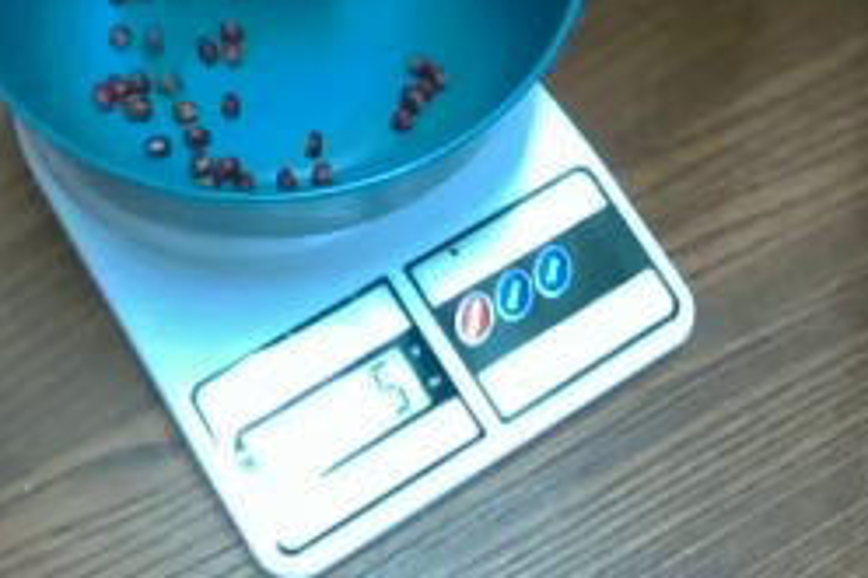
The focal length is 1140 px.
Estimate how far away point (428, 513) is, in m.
0.337
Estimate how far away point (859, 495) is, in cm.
34.4
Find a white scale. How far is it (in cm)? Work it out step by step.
Location: (376, 352)
Opposite edges: (146, 363), (567, 120)
Size in pixels = sqrt((567 - 146)**2 + (363 - 120)**2) = 486 px
Real size ~ 15.0 cm
Depth = focal length * real size / size in pixels = 1140 * 15.0 / 486 = 35.2 cm
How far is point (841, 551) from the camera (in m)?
0.338
